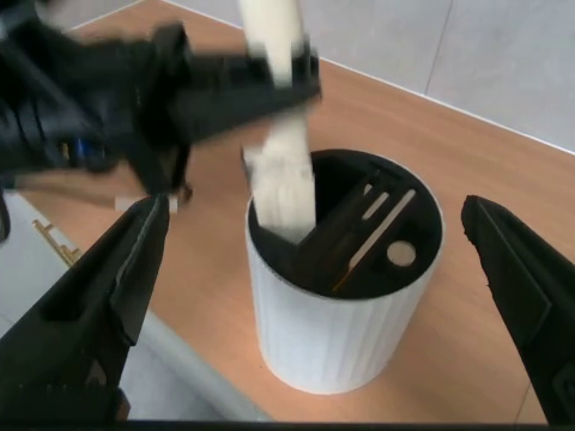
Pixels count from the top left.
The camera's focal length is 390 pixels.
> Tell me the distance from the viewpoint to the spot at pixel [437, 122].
70.0 centimeters
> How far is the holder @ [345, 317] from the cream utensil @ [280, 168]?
11.1 centimeters
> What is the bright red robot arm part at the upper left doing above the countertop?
The robot part at the upper left is black, not red, and it is overlapping a long pale object.
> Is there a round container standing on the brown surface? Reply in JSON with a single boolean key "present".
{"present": true}
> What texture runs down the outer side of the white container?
vertical ribs
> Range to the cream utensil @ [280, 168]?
25.9 centimeters
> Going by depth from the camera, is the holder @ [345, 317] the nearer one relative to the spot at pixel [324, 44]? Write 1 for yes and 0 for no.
1
